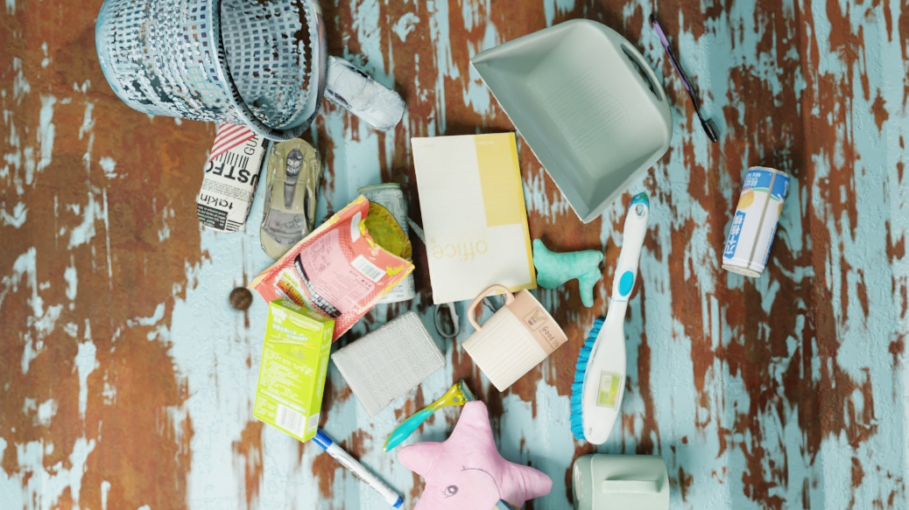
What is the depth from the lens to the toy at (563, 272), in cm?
103.0
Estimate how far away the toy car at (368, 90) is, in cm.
101.7
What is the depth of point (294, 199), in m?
0.987
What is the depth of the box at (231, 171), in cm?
99.8
